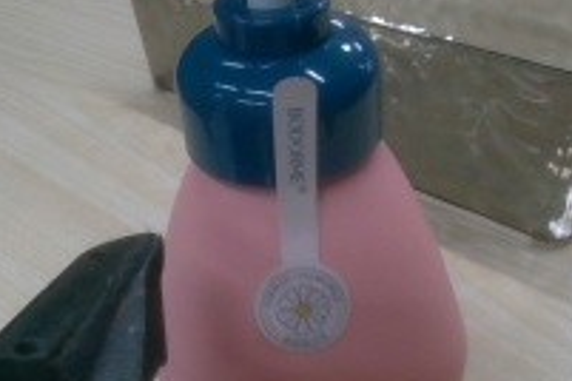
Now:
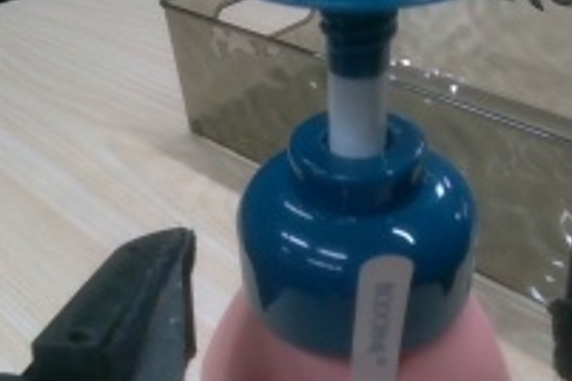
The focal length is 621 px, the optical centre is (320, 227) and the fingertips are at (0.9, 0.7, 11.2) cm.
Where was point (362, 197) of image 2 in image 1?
[278, 43]
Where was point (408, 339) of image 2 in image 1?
[323, 168]
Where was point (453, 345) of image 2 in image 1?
[367, 182]
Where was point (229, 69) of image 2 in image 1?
[188, 21]
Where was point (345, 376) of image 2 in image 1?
[272, 205]
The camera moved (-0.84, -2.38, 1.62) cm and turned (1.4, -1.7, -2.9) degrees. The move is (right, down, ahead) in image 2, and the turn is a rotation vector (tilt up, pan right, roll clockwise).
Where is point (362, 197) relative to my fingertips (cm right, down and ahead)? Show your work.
Match in image 1: (278, 43)
Lens distortion: small
With the camera's turn undone = (278, 43) rotated by (-1.4, 1.7, 2.9) degrees = (306, 58)
Shift in y = 58 - 197 = -139 px
Pixels from centre = 58 - 227 = -169 px
Depth = (focal length * move down - pixels from centre * move ahead) / shift = (621 * (-2.38) - (-169) * 1.62) / (-139) = (-1477.98 - (-273.78)) / (-139) = -1204.2 / (-139) = 8.7 cm
Right of the camera = (x - centre x) * depth / focal length = (362 - 320) * 8.7 / 621 = 0.6 cm
Down from the camera = (y - centre y) * depth / focal length = (197 - 227) * 8.7 / 621 = -0.4 cm
From the fingertips = (right, down, depth) - fingertips = (0.6, -0.4, 8.7) - (0.9, 0.7, 11.2) = (-0.3, -1.1, -2.5) cm
Would the fingertips close on that exact spot? maybe
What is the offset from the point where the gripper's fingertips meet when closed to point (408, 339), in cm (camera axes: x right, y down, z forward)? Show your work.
Match in image 1: (323, 168)
Lens distortion: small
With the camera's turn undone = (323, 168) rotated by (-1.4, 1.7, 2.9) degrees = (344, 184)
Shift in y = 184 - 339 = -155 px
Pixels from centre = 184 - 227 = -43 px
Depth = (focal length * move down - pixels from centre * move ahead) / shift = (621 * (-2.38) - (-43) * 1.62) / (-155) = (-1477.98 - (-69.66)) / (-155) = -1408.32 / (-155) = 9.1 cm
Right of the camera = (x - centre x) * depth / focal length = (408 - 320) * 9.1 / 621 = 1.3 cm
Down from the camera = (y - centre y) * depth / focal length = (339 - 227) * 9.1 / 621 = 1.6 cm
From the fingertips = (right, down, depth) - fingertips = (1.3, 1.6, 9.1) - (0.9, 0.7, 11.2) = (0.4, 0.9, -2.1) cm
Would the fingertips close on that exact spot? yes
